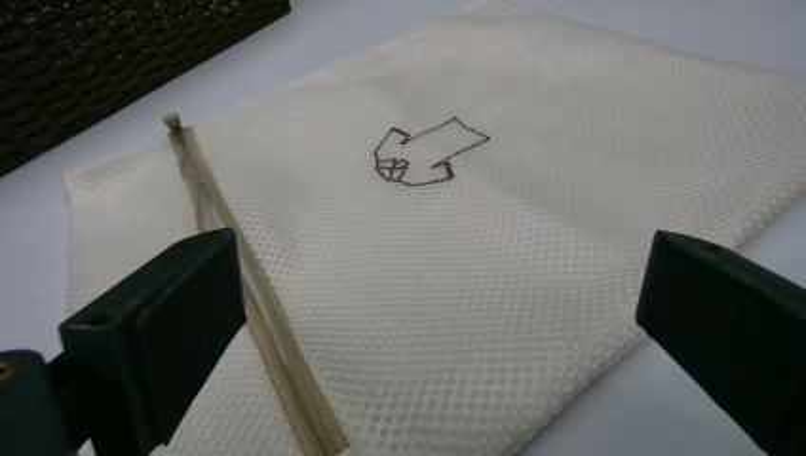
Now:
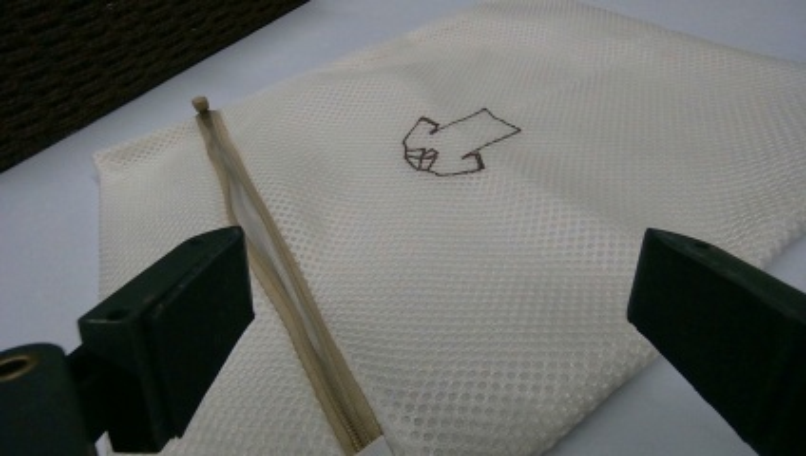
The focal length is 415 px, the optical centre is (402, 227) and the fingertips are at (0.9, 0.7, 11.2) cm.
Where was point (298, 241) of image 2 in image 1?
[268, 255]
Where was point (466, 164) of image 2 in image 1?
[436, 173]
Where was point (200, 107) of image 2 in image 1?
[172, 124]
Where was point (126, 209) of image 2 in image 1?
[96, 229]
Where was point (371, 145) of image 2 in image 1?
[343, 157]
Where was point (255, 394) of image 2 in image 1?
[223, 411]
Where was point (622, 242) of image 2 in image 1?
[587, 245]
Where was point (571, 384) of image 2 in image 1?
[535, 389]
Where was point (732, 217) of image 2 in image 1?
[692, 217]
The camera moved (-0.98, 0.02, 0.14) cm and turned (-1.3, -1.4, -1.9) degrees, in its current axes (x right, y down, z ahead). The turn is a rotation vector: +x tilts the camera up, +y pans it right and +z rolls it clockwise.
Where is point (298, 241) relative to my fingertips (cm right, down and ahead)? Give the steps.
In image 1: (268, 255)
Lens distortion: small
Corrected for the turn = (268, 255) rotated by (1.3, 1.4, 1.9) degrees = (279, 241)
Parallax in x = 279 - 298 = -19 px
Pixels from centre = 279 - 402 = -123 px
Depth = (focal length × move right - pixels from centre × move ahead) / parallax = (415 × (-0.98) - (-123) × 0.14) / (-19) = (-406.7 - (-17.22)) / (-19) = -389.48 / (-19) = 20.5 cm
Right of the camera = (x - centre x) × depth / focal length = (298 - 402) × 20.5 / 415 = -5.1 cm
Down from the camera = (y - centre y) × depth / focal length = (241 - 227) × 20.5 / 415 = 0.7 cm
Offset = (right, down, depth) - fingertips = (-5.1, 0.7, 20.5) - (0.9, 0.7, 11.2) = (-6.0, 0.0, 9.3) cm
Between the fingers? no
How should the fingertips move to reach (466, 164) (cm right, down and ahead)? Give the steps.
In image 1: (436, 173)
Lens distortion: small
Corrected for the turn = (436, 173) rotated by (1.3, 1.4, 1.9) degrees = (448, 165)
Parallax in x = 448 - 466 = -18 px
Pixels from centre = 448 - 402 = 46 px
Depth = (focal length × move right - pixels from centre × move ahead) / parallax = (415 × (-0.98) - 46 × 0.14) / (-18) = (-406.7 - 6.44) / (-18) = -413.14 / (-18) = 23.0 cm
Right of the camera = (x - centre x) × depth / focal length = (466 - 402) × 23.0 / 415 = 3.5 cm
Down from the camera = (y - centre y) × depth / focal length = (164 - 227) × 23.0 / 415 = -3.5 cm
Offset = (right, down, depth) - fingertips = (3.5, -3.5, 23.0) - (0.9, 0.7, 11.2) = (2.6, -4.2, 11.8) cm
Between the fingers? no
